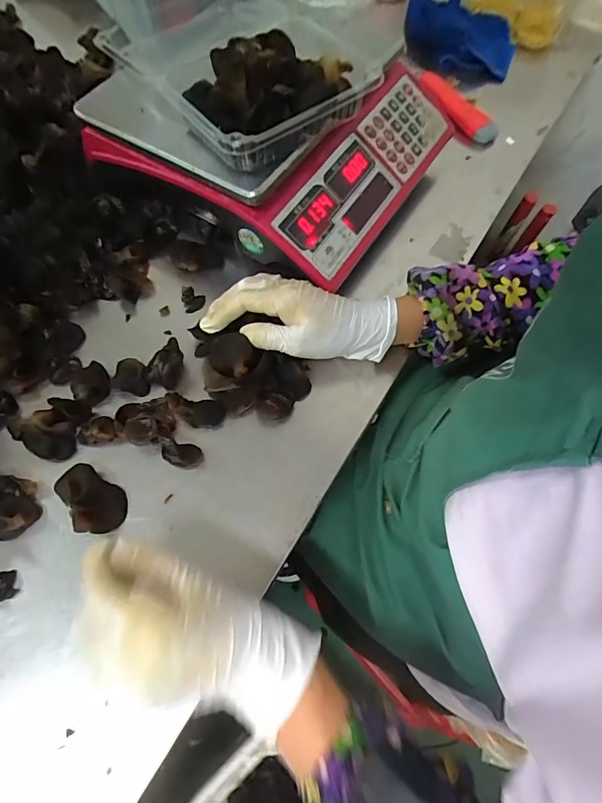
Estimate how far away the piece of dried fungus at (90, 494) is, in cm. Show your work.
Edges: (76, 464), (109, 533)
Physical size ≈ 6.4 cm
Apparent size = √((109 − 76)² + (533 − 464)²) = 76 px
Focal length ≈ 440 px
Depth = focal length × physical size / apparent size = 440 × 6.4 / 76 = 37.1 cm
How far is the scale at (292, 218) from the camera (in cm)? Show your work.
Edges: (90, 159), (428, 96)
Physical size ≈ 39.4 cm
Apparent size = √((428 − 90)² + (159 − 96)²) = 344 px
Depth = focal length × physical size / apparent size = 440 × 39.4 / 344 = 50.4 cm
